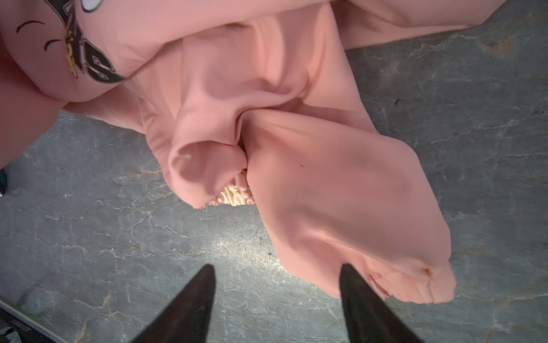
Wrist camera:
Prompt: Does the camera see the point at (398, 309) at a greater distance than the point at (140, 295)?
(A) No
(B) Yes
Response: (A) No

Prompt: How far does the point at (385, 40) lie from the point of view of this shot?
(A) 94 millimetres
(B) 165 millimetres
Response: (B) 165 millimetres

Prompt: So is the point at (158, 303) further from the camera than 500 millimetres, would you say?
(A) No
(B) Yes
Response: (A) No

Prompt: Could you estimate how far the point at (365, 294) is from the camera?
(A) 297 millimetres
(B) 146 millimetres
(C) 72 millimetres
(D) 35 millimetres
Response: (C) 72 millimetres

Prompt: From this vantage point, how far off is the point at (263, 285)?
(A) 394 millimetres
(B) 198 millimetres
Response: (B) 198 millimetres

Prompt: What is the distance between the camera and the point at (486, 139)?
(A) 476 millimetres
(B) 148 millimetres
(C) 219 millimetres
(D) 323 millimetres
Response: (B) 148 millimetres

